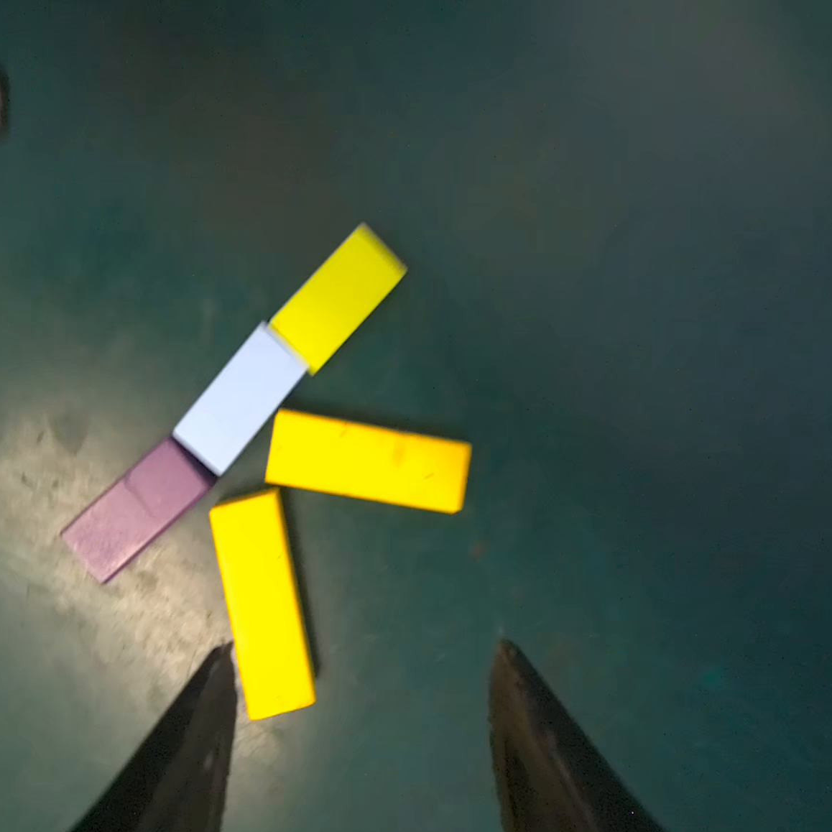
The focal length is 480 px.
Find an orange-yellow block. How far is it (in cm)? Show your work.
Position in the image: (265, 601)
Edges: (242, 497), (283, 712)
Apparent span = sqrt((283 - 242)^2 + (712 - 497)^2) = 219 px
Actual span: about 9.1 cm
Depth = focal length * actual span / apparent span = 480 * 9.1 / 219 = 19.9 cm
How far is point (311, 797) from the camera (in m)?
0.23
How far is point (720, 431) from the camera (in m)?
0.25
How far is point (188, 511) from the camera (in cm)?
22.5
